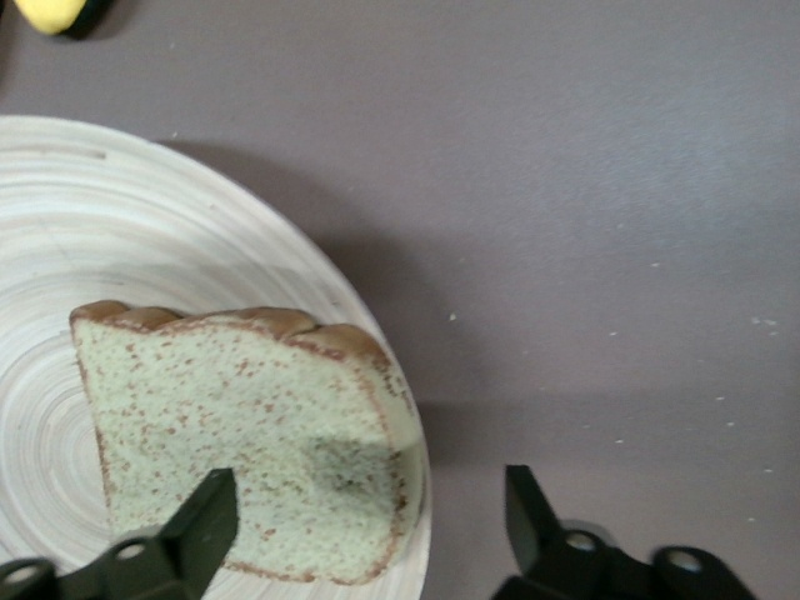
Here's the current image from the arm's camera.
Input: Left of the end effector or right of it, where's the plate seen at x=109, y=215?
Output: left
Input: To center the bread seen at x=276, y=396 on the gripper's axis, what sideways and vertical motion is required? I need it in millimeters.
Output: left 35 mm, up 24 mm
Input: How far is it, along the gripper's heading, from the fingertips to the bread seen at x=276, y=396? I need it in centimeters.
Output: 1.5 cm
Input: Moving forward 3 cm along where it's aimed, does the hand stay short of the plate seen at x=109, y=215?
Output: yes
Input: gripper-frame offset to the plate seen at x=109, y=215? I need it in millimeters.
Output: left 108 mm, up 91 mm, forward 43 mm
